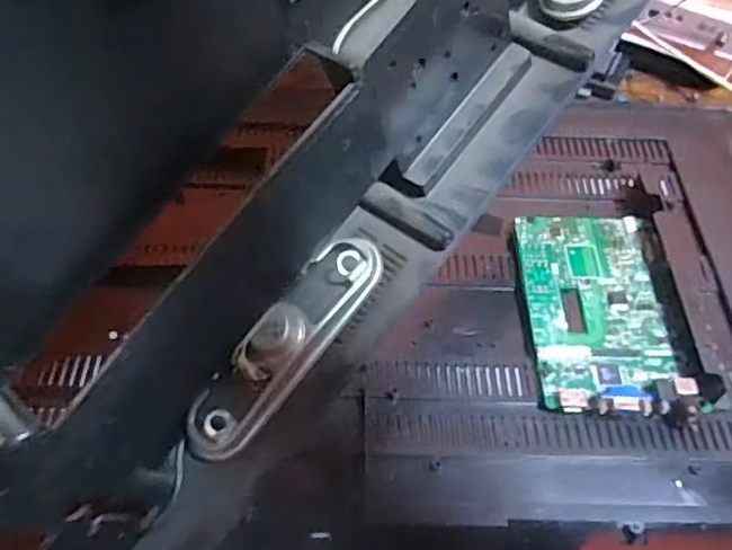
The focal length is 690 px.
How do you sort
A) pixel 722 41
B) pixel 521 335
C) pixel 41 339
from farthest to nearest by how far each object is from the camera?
1. pixel 722 41
2. pixel 521 335
3. pixel 41 339

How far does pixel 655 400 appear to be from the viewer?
389mm

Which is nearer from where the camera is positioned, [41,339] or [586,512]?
[41,339]

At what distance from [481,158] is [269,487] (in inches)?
8.08

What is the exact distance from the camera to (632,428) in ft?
1.301

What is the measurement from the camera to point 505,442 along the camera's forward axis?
389 mm

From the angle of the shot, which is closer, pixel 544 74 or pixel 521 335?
pixel 544 74

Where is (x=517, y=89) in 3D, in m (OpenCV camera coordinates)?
(0.081, -0.099, 0.371)

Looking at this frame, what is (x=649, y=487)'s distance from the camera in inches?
14.94

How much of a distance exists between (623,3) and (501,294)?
0.600ft

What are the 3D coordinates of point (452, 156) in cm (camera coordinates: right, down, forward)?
(4.5, -6.2, 36.1)

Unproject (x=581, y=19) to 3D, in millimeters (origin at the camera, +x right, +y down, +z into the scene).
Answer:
(119, -141, 381)

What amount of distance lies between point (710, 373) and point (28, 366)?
347 millimetres

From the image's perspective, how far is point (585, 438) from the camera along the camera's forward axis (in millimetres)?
393

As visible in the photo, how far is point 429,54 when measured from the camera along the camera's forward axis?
0.322 meters

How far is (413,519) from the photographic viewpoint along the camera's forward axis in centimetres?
35.9

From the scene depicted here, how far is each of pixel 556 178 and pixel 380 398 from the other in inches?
8.96

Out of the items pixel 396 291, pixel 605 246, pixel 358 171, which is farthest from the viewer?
pixel 605 246

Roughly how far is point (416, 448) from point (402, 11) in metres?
0.225

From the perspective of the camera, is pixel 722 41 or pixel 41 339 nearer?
pixel 41 339

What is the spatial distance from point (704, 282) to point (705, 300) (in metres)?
0.014

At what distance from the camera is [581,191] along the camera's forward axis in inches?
19.84

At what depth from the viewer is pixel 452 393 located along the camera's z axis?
40.4cm
